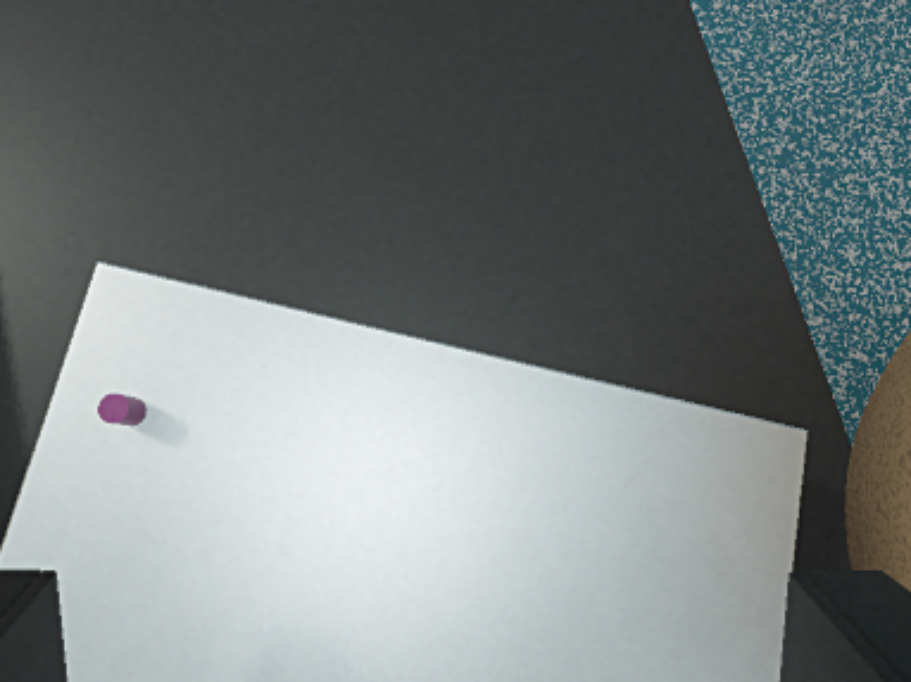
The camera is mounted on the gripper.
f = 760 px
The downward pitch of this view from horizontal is 79 degrees.
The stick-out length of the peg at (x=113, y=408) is 1.1 cm.
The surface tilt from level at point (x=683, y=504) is 0 degrees.
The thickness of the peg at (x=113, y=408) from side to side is 0.5 cm.
